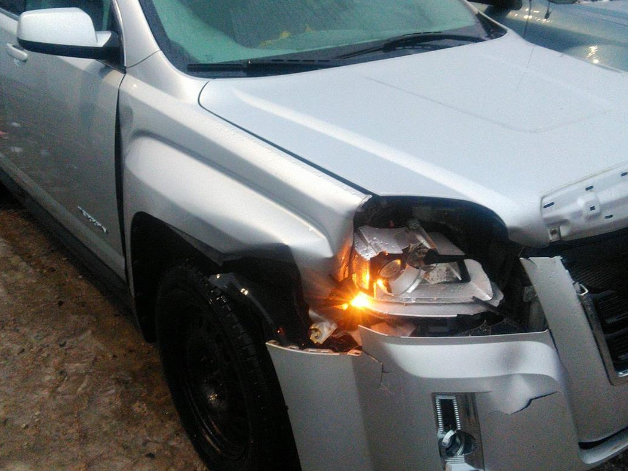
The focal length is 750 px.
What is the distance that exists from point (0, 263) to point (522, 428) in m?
3.15

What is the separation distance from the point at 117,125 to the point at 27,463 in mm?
1197

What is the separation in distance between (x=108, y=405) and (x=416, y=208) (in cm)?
166

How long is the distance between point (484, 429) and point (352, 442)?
32 centimetres

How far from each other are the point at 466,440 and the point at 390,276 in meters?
0.43

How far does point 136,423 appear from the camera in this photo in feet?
9.29

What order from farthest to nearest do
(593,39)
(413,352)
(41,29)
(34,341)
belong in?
(593,39)
(34,341)
(41,29)
(413,352)

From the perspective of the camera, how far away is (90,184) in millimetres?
2860

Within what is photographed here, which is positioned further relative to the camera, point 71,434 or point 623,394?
point 71,434

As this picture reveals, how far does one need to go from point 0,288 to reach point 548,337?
2.91m

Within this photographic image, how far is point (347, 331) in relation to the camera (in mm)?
1832

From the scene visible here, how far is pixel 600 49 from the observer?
4.29 meters

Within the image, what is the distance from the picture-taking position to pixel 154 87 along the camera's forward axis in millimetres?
2432

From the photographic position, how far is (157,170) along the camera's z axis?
7.71 feet

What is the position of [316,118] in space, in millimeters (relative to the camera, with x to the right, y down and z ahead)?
(7, -338, 2160)

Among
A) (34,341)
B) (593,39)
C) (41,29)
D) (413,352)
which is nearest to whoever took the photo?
(413,352)

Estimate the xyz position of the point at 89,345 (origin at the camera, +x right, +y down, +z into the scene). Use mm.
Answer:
(-977, 475, 3316)

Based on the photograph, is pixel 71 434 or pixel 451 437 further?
pixel 71 434

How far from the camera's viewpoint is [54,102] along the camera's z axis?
117 inches

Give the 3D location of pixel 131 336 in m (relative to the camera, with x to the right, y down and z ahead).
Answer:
(-0.81, 0.45, 3.38)

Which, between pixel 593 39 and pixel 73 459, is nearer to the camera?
pixel 73 459

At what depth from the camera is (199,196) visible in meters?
2.18

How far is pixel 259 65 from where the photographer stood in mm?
2495
